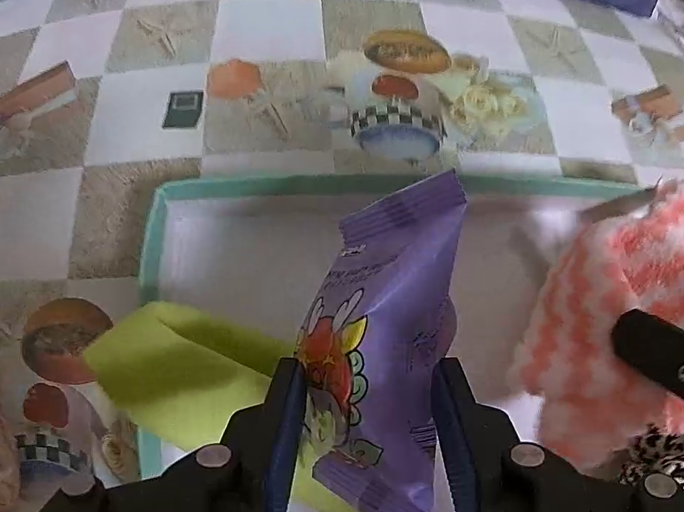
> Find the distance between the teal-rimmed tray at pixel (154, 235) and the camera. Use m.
0.169 meters or so.
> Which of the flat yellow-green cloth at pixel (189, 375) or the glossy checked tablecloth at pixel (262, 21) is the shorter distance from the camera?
It's the flat yellow-green cloth.
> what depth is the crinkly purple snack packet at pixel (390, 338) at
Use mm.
Close to 109 millimeters.
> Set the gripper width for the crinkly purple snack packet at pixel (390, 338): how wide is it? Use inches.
Around 1.5 inches across.
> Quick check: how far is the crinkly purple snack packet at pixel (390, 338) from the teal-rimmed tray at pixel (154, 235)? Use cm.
11.2 centimeters or so.
